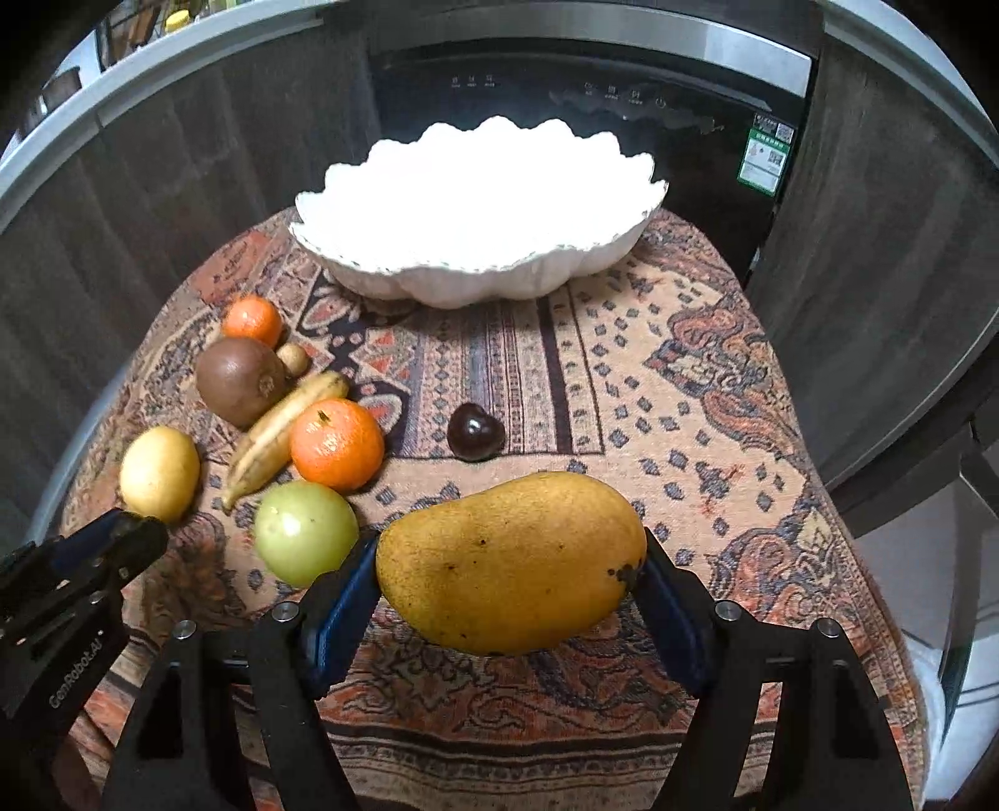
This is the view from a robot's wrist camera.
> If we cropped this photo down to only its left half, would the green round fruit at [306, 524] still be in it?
yes
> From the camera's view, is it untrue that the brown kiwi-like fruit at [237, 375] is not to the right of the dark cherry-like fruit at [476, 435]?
no
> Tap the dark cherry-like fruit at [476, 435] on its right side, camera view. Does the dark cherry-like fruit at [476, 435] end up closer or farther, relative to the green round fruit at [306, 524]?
closer
